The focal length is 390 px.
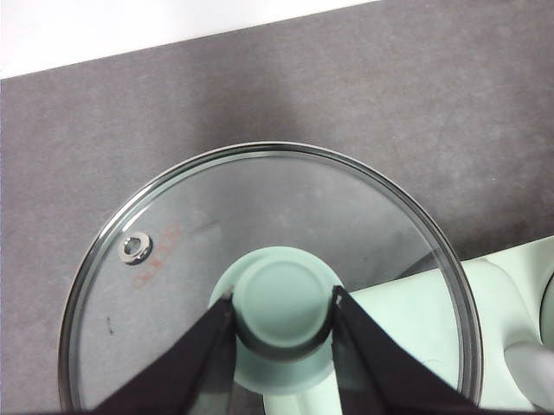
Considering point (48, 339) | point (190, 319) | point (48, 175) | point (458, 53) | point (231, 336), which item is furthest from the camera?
point (458, 53)

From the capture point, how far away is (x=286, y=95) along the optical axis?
41.9 cm

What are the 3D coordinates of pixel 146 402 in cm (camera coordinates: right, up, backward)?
(-2.4, -3.4, -6.9)

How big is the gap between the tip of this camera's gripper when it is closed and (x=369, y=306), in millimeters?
128

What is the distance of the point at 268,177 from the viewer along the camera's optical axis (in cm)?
17.2

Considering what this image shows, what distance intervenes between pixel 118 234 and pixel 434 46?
41.6 centimetres

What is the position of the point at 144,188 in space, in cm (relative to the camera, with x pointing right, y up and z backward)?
(-5.6, 0.8, -16.0)

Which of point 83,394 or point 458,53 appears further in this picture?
point 458,53

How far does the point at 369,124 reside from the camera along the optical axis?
0.409 m

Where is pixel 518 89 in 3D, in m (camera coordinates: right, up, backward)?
(0.253, 0.128, -0.425)

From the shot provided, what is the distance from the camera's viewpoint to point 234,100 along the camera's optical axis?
41.5 cm

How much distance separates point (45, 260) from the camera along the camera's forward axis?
35.6cm

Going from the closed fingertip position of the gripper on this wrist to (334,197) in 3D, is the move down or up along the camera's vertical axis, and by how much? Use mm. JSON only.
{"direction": "up", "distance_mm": 34}

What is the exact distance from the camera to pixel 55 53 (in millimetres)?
417

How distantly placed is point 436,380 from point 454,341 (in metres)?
0.094

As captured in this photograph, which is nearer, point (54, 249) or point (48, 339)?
point (48, 339)

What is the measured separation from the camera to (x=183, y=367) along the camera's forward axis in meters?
0.080

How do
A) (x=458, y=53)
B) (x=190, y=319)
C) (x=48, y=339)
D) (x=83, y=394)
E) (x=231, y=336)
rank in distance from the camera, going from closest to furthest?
(x=231, y=336)
(x=83, y=394)
(x=190, y=319)
(x=48, y=339)
(x=458, y=53)

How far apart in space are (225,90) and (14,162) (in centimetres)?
22.0

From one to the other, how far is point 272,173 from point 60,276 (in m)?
0.275

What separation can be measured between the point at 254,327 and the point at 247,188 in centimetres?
7.7

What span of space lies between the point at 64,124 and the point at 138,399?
403 mm

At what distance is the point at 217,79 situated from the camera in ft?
1.387

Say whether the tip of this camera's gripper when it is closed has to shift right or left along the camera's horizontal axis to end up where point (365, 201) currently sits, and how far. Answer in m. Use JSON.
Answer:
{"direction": "right", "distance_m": 0.035}

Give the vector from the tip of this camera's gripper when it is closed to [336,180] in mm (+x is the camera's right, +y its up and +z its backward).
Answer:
(22, 42, -50)

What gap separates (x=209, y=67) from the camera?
1.401 ft

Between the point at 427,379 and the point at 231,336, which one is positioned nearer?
the point at 427,379
